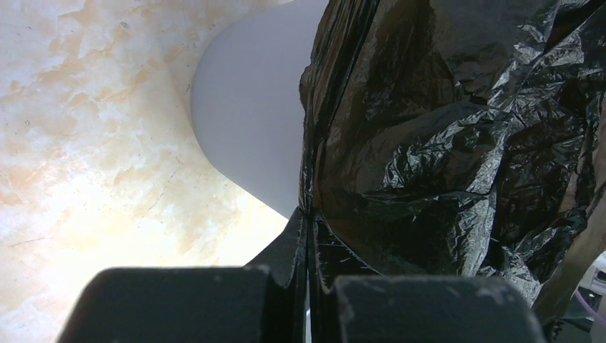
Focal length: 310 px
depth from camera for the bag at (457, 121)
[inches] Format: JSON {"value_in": 5.1}
